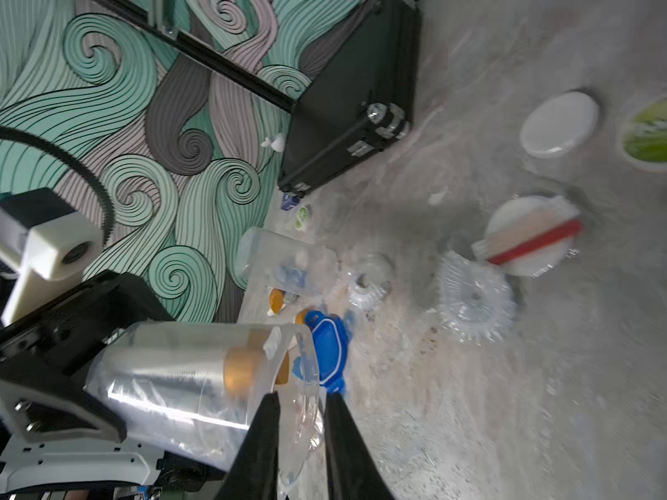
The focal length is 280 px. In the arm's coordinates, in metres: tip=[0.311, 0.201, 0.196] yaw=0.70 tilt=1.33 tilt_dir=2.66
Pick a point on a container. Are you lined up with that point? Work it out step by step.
Container: at (184, 379)
Spot straight below the gripper: (554, 442)
Error right in the image ≈ -0.092 m
Error up in the image ≈ 0.024 m
Image right, in the arm's axes = (cos(yaw), sin(yaw)) = (cos(0.70), sin(0.70)) = (0.765, 0.644)
Image up, in the arm's axes = (-sin(yaw), cos(yaw)) = (-0.644, 0.765)
Move = error right * image right + error up * image up = -0.092 * (0.765, 0.644) + 0.024 * (-0.644, 0.765) = (-0.086, -0.041) m
Target = tip + move = (0.311, 0.201) + (-0.086, -0.041) = (0.225, 0.160) m
Distance to move = sqrt((-0.086)^2 + (-0.041)^2) = 0.095 m
Lined up (within 0.02 m)? 0.095 >= 0.02, so no
